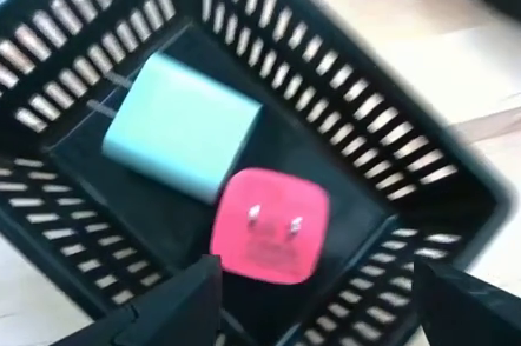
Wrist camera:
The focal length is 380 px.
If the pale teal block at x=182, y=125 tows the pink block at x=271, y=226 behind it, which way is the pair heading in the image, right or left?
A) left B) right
A)
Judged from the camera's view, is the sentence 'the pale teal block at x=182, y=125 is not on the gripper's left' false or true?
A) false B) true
A)
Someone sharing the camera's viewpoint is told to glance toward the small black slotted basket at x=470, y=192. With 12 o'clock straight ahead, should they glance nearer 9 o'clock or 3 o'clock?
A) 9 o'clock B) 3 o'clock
B)
